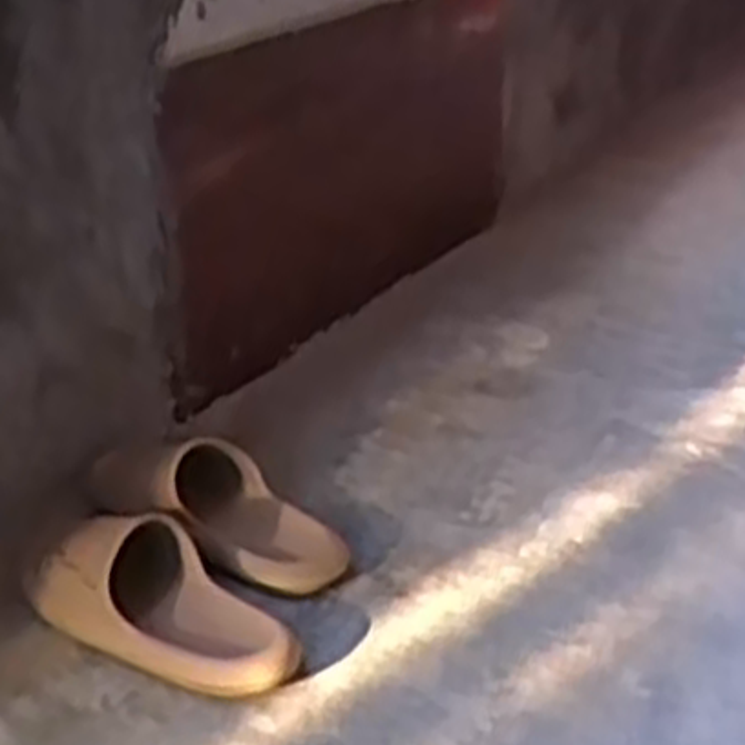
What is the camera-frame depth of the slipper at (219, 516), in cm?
125.4
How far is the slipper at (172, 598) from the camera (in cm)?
112.7
